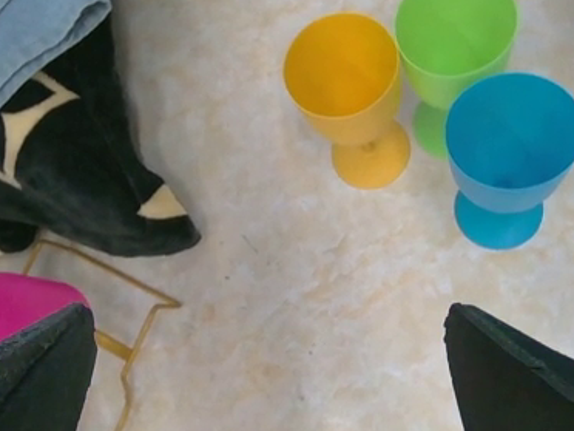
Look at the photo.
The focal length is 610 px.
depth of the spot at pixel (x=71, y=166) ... 53.8 cm
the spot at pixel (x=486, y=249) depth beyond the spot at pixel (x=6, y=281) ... 15.8 cm
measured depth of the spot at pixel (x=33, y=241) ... 64.4 cm
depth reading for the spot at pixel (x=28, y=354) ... 10.9 cm
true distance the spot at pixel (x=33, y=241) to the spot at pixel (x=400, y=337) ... 39.6 cm
